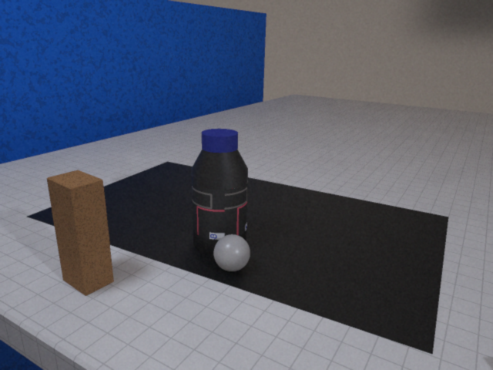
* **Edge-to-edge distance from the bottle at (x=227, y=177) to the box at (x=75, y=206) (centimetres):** 7.6 centimetres
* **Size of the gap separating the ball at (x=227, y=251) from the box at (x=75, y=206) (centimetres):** 7.6 centimetres
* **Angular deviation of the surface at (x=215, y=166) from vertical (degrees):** 29°
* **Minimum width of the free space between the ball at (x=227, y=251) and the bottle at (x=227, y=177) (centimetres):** 0.8 centimetres
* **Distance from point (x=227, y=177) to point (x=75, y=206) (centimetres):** 11.3 centimetres
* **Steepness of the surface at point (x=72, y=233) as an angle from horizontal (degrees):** 90°
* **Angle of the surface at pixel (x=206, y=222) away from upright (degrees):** 0°
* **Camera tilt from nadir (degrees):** 70°
